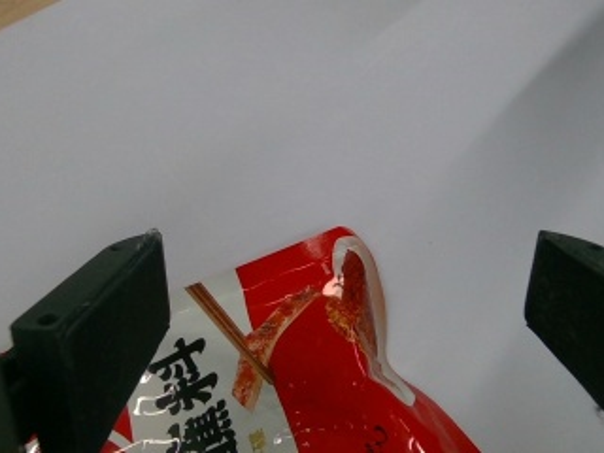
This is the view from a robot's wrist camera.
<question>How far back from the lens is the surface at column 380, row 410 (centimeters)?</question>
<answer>14.0 centimetres</answer>
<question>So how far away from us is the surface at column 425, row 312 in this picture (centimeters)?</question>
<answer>18.3 centimetres</answer>
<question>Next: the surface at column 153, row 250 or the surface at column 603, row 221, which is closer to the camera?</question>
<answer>The surface at column 153, row 250</answer>
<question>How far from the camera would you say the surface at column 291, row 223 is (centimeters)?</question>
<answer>21.0 centimetres</answer>
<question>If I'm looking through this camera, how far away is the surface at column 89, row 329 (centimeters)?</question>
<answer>6.6 centimetres</answer>
